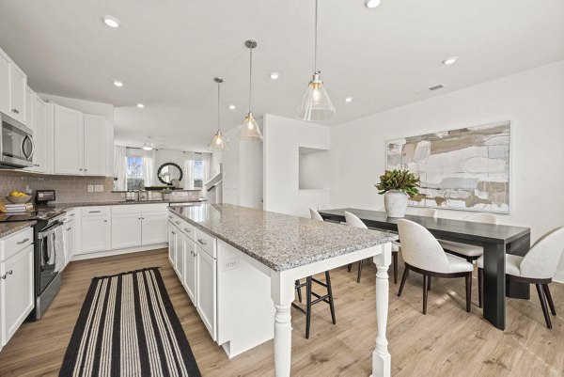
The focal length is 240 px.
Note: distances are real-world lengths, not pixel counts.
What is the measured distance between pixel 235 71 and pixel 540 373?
365 cm

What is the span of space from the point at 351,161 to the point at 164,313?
14.0ft

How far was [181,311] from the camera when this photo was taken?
2.16 metres

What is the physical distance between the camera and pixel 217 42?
7.52 feet

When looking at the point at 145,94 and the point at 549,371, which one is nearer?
the point at 549,371

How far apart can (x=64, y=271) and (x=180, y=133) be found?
4.06 m

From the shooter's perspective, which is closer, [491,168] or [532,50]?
[532,50]

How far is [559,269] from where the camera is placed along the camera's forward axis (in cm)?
271

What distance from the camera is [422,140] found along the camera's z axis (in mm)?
3848

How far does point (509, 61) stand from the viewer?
2664mm

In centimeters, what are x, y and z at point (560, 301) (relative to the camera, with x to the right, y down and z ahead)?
(271, 110, 229)

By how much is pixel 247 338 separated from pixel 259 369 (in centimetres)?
21

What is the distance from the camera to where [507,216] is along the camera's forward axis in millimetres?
3059

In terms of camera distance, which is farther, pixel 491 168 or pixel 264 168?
pixel 264 168

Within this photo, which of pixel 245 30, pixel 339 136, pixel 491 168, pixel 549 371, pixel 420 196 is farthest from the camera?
pixel 339 136

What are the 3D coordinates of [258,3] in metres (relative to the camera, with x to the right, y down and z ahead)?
(-0.18, -1.41, 1.79)

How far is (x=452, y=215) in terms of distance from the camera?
11.6ft

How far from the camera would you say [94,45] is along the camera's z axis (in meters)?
2.32

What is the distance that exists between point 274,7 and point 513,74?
10.4 ft

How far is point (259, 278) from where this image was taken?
169 cm

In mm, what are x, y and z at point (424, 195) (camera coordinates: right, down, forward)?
(2319, 107, 3832)

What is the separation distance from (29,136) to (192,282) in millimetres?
2376

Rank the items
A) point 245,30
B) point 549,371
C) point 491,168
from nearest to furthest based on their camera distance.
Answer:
point 549,371 → point 245,30 → point 491,168
